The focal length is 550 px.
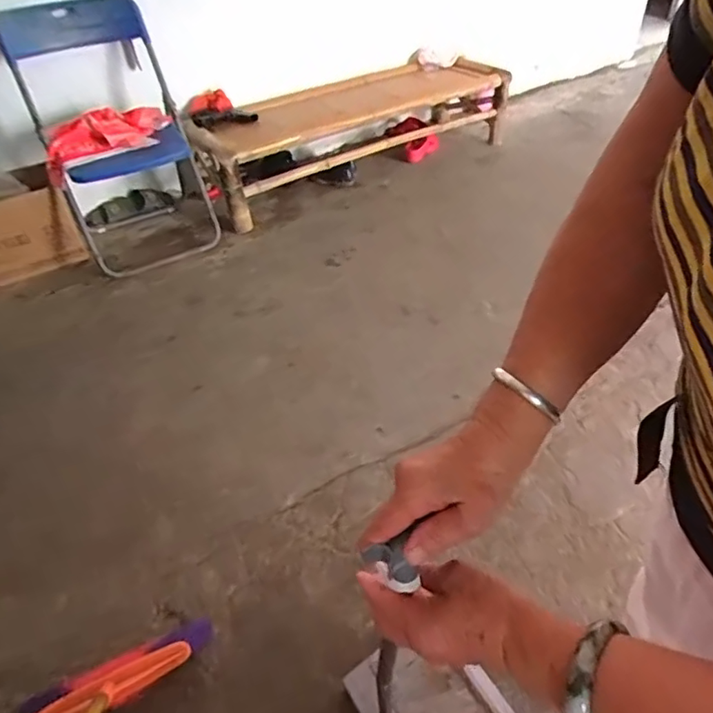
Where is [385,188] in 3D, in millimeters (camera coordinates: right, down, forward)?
(128, -736, 2402)

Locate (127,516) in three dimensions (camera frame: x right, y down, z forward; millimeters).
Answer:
(-491, 343, 1176)

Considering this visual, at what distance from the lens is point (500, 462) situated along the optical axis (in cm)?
37.2

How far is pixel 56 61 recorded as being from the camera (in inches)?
56.03

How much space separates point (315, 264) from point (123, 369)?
75.2 cm

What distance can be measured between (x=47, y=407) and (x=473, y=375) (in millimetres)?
1106

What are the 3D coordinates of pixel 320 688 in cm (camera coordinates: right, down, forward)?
(-6.4, 59.8, 98.6)

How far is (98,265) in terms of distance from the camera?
68.43 inches

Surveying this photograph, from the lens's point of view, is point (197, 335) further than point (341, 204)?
No

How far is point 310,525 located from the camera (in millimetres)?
1200

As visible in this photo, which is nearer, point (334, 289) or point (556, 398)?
point (556, 398)

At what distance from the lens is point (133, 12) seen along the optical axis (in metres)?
1.426

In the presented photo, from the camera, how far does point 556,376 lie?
0.366 meters

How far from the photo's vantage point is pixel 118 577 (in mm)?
1077

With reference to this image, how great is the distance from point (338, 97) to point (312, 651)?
1.938 meters

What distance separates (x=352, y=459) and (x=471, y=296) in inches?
31.25

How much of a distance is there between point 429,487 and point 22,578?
1.014 m

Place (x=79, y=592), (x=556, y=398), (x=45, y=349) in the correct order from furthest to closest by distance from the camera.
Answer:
(x=45, y=349) → (x=79, y=592) → (x=556, y=398)

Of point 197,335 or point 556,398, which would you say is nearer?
point 556,398

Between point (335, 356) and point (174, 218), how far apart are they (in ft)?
2.823

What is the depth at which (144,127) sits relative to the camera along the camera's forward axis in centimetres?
161.1

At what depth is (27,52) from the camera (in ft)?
4.359

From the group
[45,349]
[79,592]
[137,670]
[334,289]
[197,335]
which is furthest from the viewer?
[334,289]
